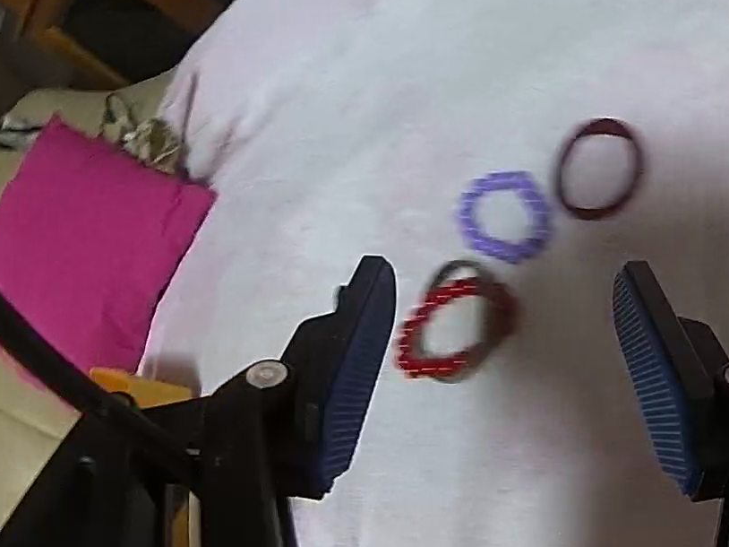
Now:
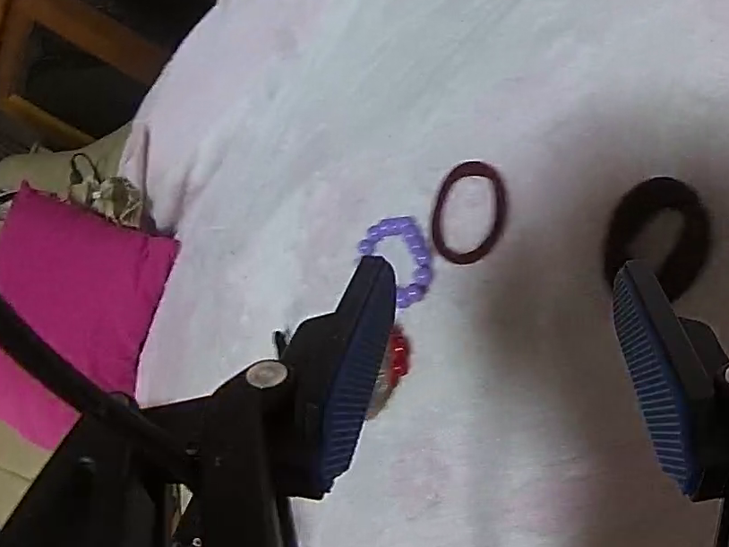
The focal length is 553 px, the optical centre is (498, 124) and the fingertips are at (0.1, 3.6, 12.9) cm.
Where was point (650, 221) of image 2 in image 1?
out of view
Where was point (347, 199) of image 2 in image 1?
[446, 152]
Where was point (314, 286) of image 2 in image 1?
[394, 241]
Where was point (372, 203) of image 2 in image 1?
[478, 156]
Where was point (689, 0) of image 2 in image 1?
out of view
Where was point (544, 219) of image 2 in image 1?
[685, 177]
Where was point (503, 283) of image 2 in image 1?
[638, 239]
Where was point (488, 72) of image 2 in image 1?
[618, 37]
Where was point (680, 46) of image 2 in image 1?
out of view
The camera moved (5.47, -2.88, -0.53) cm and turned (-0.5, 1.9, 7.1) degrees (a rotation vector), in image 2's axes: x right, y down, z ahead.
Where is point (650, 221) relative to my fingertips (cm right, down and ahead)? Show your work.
Same point in image 1: out of view, so can't triangulate
Depth ≈ 20.1 cm
Right of the camera ≈ 5.7 cm
Down from the camera ≈ 3.7 cm
From the fingertips = (right, down, depth) - fingertips = (5.7, 3.7, 20.1) - (0.1, 3.6, 12.9) = (5.6, 0.1, 7.2) cm
If I closed now, would that point be between the fingertips? no
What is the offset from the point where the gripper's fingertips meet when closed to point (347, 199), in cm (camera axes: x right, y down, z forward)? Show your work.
Same point in image 1: (446, 152)
Lens distortion: small
Without the rotation = (446, 152) rotated by (0.5, -1.9, -7.1) degrees = (431, 155)
Shift in x = 431 - 347 = 84 px
Pixels from centre = 431 - 498 = -67 px
Depth = (focal length · move right - pixels from centre · move ahead) / shift = (553 · 5.47 - (-67) · (-0.53)) / 84 = (3024.91 - 35.51) / 84 = 2989.4 / 84 = 35.6 cm
Right of the camera ≈ -10.0 cm
Down from the camera ≈ 5.0 cm
From the fingertips = (right, down, depth) - fingertips = (-10.0, 5.0, 35.6) - (0.1, 3.6, 12.9) = (-10.1, 1.4, 22.7) cm
If I closed now, would that point be between the fingertips? no
